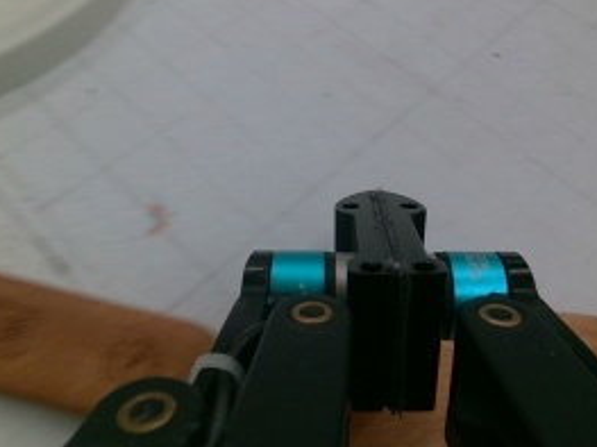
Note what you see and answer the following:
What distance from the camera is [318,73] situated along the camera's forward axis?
169mm

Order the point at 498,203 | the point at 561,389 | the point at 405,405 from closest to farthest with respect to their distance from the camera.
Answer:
1. the point at 561,389
2. the point at 405,405
3. the point at 498,203

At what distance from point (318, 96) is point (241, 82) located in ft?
0.086

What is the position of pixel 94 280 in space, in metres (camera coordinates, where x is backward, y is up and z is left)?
(-0.129, -0.014, 0.052)

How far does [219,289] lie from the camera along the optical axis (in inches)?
5.09

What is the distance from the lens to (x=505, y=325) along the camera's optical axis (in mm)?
63

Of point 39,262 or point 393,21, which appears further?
point 393,21

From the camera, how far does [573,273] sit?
0.442ft

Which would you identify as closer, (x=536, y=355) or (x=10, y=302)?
(x=536, y=355)

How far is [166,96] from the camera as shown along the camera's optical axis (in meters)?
0.161

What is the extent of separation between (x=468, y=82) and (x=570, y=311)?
0.086 meters

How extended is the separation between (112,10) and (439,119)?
0.122 metres

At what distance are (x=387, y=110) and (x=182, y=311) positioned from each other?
3.59 inches

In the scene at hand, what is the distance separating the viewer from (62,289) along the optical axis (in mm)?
120

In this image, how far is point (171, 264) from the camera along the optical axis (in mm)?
132

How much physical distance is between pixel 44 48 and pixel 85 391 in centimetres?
11.2

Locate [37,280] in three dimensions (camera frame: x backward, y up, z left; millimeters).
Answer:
(-129, -14, 66)

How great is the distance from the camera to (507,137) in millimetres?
158

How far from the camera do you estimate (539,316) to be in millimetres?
63

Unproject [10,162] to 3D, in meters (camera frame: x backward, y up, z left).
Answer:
(-0.146, 0.018, 0.083)

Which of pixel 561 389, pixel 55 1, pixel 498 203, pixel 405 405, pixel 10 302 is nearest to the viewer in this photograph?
pixel 561 389

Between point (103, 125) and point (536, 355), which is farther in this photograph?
point (103, 125)

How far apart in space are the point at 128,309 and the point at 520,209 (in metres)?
0.113
